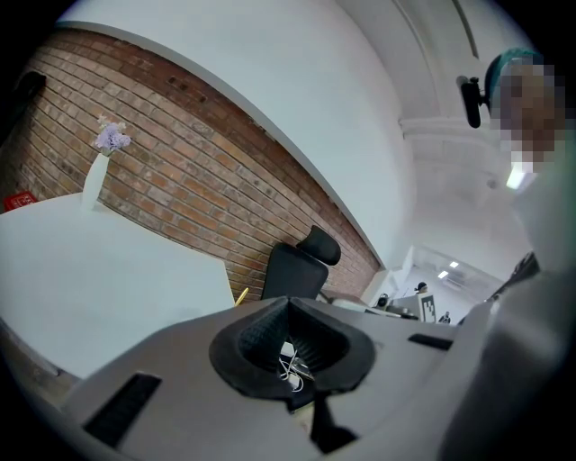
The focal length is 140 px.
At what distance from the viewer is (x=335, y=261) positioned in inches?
35.18

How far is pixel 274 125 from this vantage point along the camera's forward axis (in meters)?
0.507

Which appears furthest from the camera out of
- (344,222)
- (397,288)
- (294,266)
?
(397,288)

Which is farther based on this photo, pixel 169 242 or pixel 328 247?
pixel 328 247

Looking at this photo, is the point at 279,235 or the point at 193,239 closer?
the point at 193,239

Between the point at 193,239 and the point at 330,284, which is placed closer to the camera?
the point at 193,239

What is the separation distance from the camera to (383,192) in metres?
1.206

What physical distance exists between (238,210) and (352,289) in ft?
6.487

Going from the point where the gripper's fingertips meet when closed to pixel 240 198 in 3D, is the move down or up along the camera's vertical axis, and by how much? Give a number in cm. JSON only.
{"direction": "up", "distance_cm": 21.5}

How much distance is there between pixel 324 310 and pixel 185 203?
2.262 feet

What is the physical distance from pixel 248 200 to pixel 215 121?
1.384ft

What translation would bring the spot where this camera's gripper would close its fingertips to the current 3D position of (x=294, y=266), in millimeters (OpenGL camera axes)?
(30, -177, -721)

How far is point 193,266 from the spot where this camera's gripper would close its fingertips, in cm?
56.3

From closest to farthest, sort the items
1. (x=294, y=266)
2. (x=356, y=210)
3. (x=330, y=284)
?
(x=294, y=266) < (x=356, y=210) < (x=330, y=284)

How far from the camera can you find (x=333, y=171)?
2.468 ft

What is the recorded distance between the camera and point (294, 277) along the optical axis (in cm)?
83.5

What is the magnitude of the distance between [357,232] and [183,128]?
1618 millimetres

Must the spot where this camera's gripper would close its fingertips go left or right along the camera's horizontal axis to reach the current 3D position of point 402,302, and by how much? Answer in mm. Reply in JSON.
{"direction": "right", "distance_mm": 175}

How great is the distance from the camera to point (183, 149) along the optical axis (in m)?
0.455

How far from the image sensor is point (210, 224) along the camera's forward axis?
0.617 metres

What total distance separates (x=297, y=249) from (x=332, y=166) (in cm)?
55.0

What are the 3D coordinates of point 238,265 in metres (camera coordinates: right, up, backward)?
(-0.294, -0.208, -0.767)

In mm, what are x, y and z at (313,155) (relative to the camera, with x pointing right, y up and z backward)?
(130, 388, -647)

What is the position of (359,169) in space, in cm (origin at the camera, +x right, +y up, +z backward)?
(52.2, 44.6, -88.9)

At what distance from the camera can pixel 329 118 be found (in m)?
0.622

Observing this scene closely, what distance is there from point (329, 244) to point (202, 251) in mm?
745

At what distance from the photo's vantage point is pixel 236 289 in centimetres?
80.6
